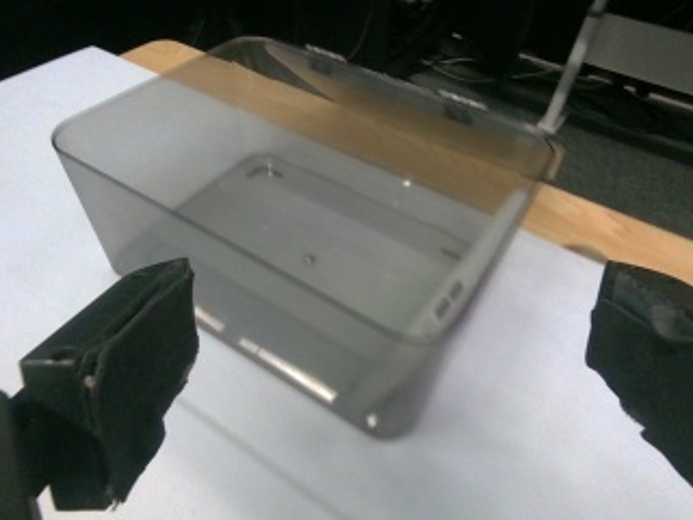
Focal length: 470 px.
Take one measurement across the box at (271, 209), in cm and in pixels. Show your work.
Physical size ≈ 19.5 cm
Edge pixels: (206, 327), (352, 66)
Size in the image = √((352 − 206)² + (327 − 66)²) = 299 px
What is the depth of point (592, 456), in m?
0.244
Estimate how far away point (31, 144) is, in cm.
39.7
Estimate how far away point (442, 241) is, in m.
0.345
